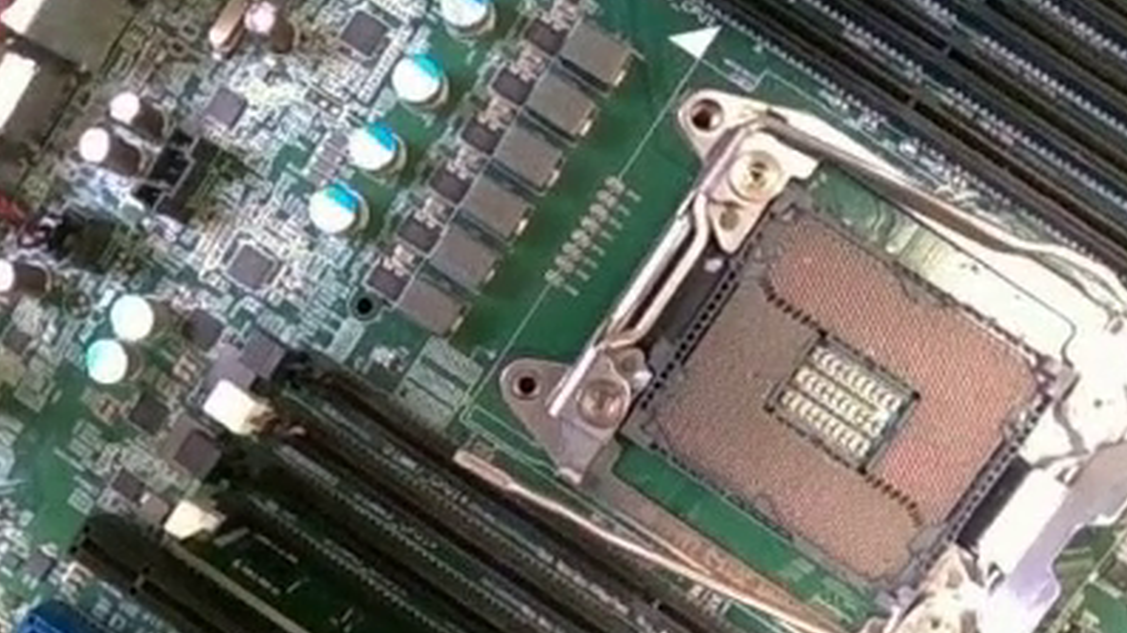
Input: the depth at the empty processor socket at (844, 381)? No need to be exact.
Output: 8in.
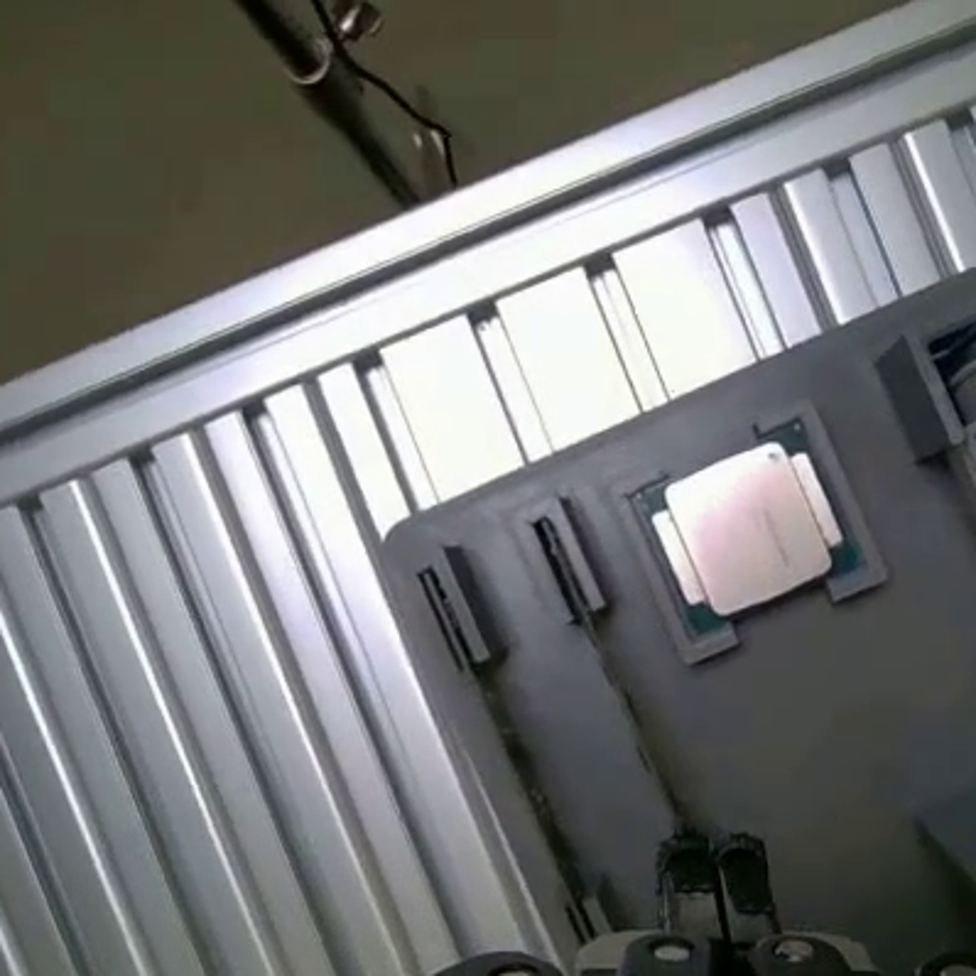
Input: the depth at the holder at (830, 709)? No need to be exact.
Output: 11in.
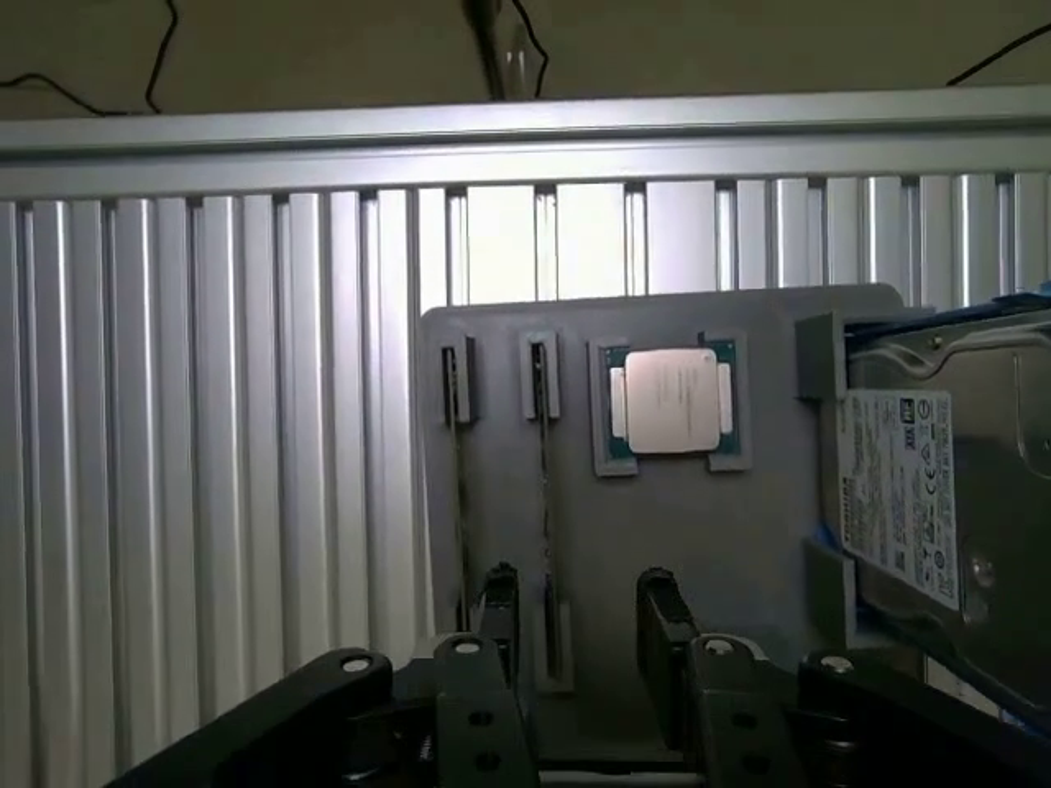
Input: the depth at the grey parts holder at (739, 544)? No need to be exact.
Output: 11in.
